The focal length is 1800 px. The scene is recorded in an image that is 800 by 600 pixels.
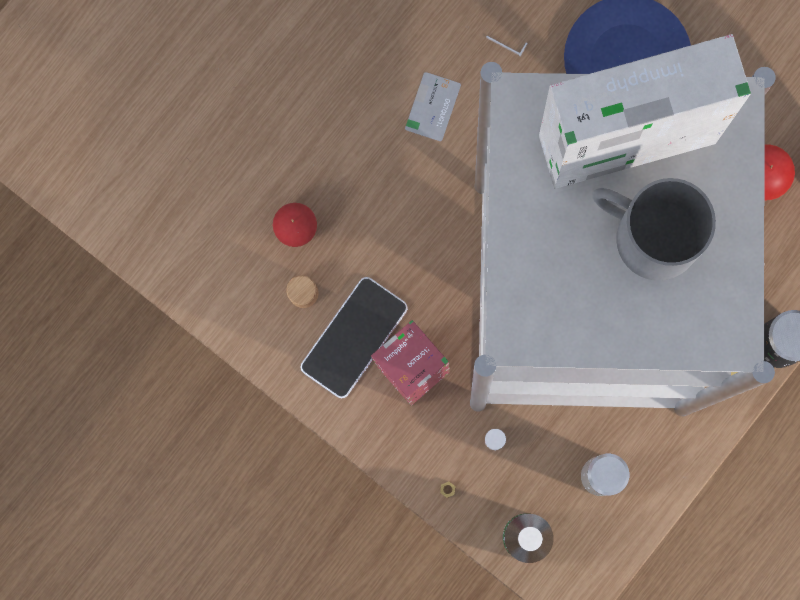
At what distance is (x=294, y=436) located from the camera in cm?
315.7

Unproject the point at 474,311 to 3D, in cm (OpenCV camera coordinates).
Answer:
(10.1, 1.6, 244.2)

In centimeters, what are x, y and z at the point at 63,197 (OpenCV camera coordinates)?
(-46.4, -14.1, 247.8)

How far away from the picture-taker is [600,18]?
2.472 metres

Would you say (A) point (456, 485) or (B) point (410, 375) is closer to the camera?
(B) point (410, 375)

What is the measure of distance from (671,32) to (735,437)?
1.838 ft

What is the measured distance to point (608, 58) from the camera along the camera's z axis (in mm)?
2472

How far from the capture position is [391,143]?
2472 mm

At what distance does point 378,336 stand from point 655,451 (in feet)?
1.324

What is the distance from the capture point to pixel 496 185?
5.922ft

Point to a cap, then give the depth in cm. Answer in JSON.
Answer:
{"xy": [495, 439], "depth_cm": 239.5}

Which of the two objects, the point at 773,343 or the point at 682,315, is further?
the point at 773,343

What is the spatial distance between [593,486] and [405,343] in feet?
0.987

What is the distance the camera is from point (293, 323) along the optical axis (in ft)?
8.030

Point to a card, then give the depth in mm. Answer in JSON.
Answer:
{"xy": [433, 106], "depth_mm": 2475}

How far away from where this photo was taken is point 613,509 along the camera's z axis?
7.890ft

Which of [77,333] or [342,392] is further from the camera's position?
[77,333]

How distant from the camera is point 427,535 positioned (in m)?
3.129

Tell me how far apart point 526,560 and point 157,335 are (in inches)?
43.39
